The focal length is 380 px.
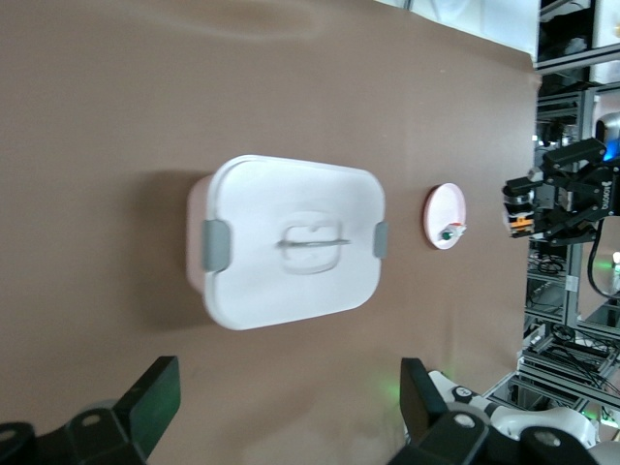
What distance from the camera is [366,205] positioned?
25.21 inches

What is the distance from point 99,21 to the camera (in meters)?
0.50

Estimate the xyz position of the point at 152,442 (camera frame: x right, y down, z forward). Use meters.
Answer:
(-0.055, 0.070, 0.126)

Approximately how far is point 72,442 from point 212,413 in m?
0.64

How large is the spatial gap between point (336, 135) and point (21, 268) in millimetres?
578

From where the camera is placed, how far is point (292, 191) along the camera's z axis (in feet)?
1.77

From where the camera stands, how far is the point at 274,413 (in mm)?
754

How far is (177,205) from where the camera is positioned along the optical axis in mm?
589

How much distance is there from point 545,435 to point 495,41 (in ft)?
4.37

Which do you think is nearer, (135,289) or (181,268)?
(135,289)

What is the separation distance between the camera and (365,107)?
82.4 cm

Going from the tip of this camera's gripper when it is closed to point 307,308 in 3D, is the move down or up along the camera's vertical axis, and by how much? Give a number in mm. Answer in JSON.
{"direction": "down", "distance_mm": 49}

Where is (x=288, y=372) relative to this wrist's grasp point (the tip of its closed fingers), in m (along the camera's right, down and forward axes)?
(-0.040, 0.215, 0.600)

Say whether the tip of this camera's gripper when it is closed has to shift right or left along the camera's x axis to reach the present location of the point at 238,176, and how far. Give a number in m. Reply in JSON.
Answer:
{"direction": "left", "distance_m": 0.085}

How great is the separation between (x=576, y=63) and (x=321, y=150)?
115.0cm

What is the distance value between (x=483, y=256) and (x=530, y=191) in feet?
2.62

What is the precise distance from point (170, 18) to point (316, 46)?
282mm

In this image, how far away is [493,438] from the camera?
102 mm

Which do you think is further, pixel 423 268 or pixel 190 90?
pixel 423 268

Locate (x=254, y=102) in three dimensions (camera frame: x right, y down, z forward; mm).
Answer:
(-103, -235, 654)

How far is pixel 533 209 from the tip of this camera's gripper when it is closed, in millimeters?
466

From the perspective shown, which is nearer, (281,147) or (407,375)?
(407,375)

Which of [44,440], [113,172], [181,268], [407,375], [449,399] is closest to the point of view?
[44,440]

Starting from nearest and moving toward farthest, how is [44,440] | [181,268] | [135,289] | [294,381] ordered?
[44,440] → [135,289] → [181,268] → [294,381]

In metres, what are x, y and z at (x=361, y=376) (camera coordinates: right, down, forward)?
(0.119, 0.340, 0.912)

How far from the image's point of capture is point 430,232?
3.309 ft

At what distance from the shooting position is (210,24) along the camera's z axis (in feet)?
1.94
